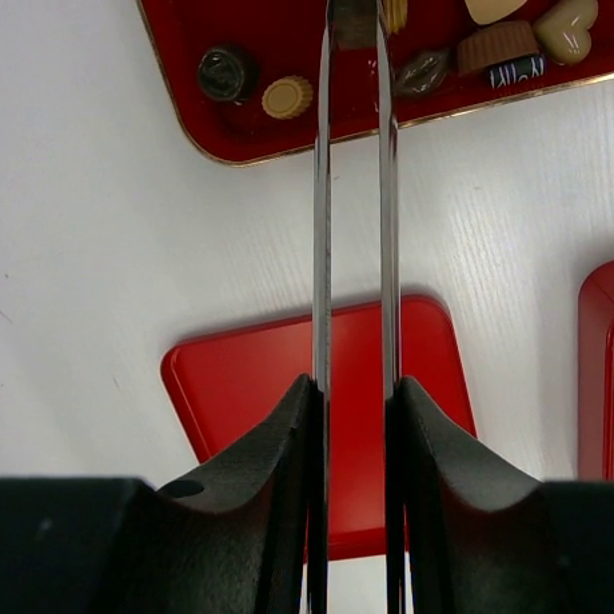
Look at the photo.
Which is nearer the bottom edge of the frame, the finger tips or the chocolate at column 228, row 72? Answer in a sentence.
The finger tips are nearer the bottom of the frame than the chocolate at column 228, row 72.
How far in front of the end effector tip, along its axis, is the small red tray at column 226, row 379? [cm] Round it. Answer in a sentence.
Counting only the direction the gripper points, the small red tray at column 226, row 379 is ahead of the jaw tips by 11 centimetres.
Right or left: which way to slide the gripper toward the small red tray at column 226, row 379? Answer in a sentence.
To grasp the small red tray at column 226, row 379, the jaws have to slide left.
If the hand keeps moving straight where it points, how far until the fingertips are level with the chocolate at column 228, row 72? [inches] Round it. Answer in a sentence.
Counting only the direction the gripper points, the chocolate at column 228, row 72 is ahead of the jaw tips by 7 inches.
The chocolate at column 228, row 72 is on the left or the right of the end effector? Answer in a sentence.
The lateral correction needed for the chocolate at column 228, row 72 is to the left.
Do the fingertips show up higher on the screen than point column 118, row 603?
Yes.
